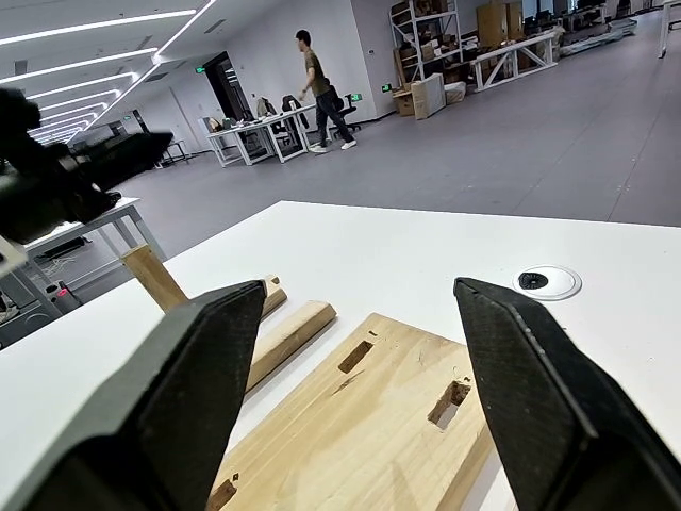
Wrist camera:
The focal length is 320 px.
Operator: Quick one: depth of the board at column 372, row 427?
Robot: I'd say 8.3 inches.
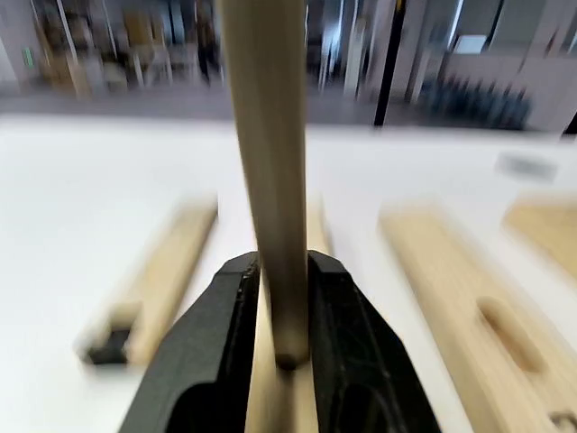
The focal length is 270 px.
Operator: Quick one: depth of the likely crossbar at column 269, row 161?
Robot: I'd say 2.3 inches.
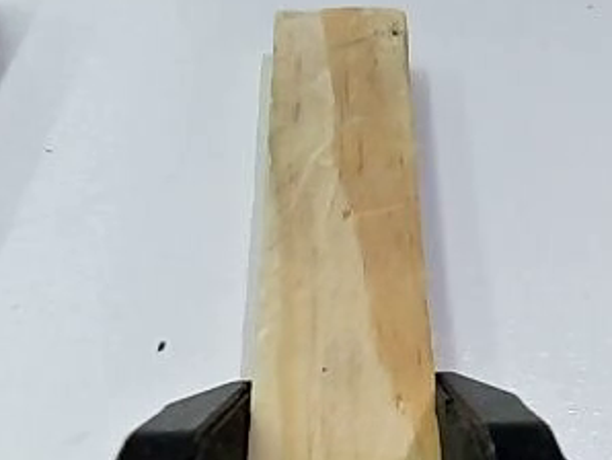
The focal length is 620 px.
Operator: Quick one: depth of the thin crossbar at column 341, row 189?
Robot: I'd say 4.6 inches.
